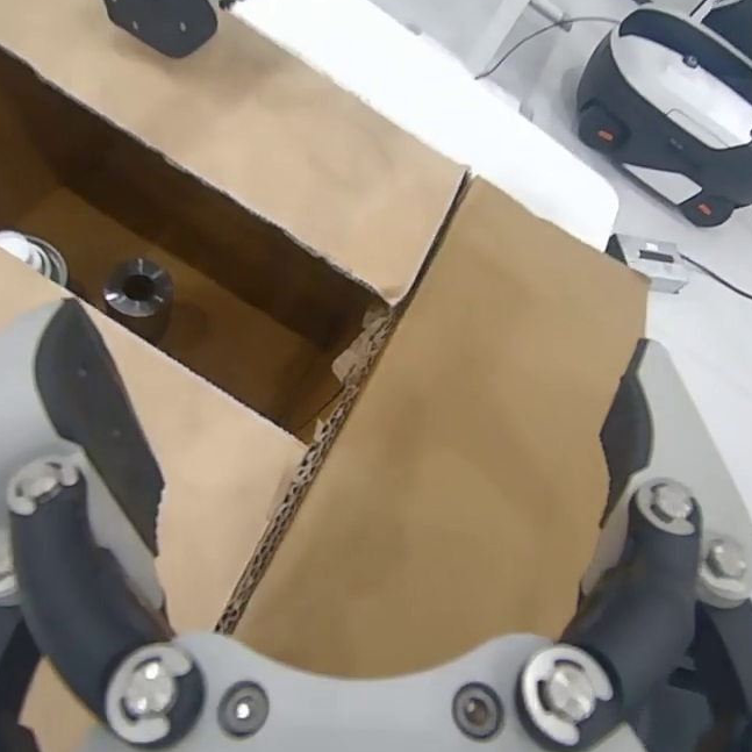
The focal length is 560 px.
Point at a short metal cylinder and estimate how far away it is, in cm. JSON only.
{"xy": [140, 291], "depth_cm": 32.8}
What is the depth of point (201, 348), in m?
0.372
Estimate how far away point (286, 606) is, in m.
0.177
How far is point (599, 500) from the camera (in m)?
0.233
